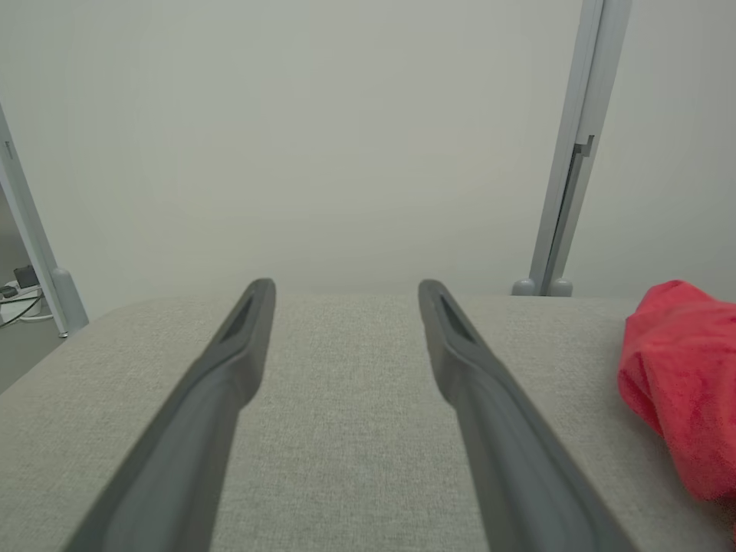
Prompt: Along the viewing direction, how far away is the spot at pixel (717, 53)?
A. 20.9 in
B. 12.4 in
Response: A

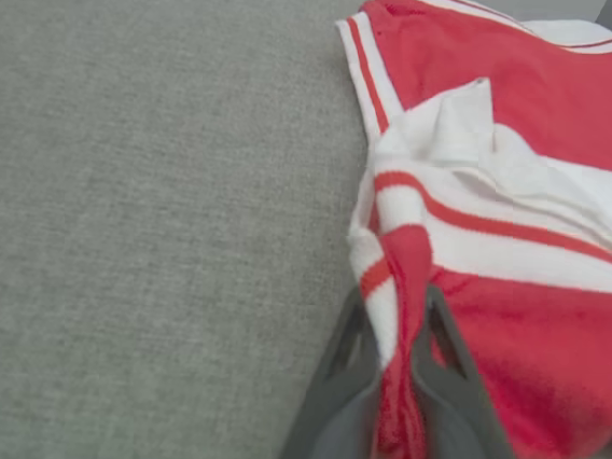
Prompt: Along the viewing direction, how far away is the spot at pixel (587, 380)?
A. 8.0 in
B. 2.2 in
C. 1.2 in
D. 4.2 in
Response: D

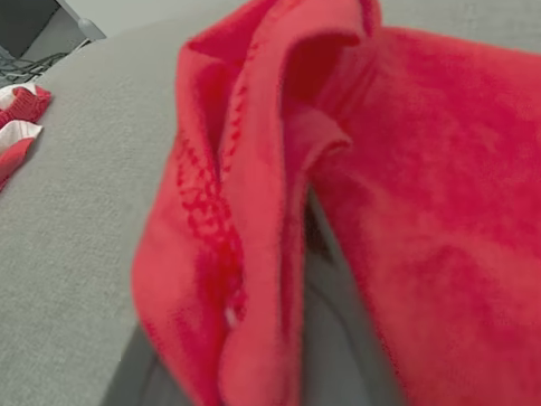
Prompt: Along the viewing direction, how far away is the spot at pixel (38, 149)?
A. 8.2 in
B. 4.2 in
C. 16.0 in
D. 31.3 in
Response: C

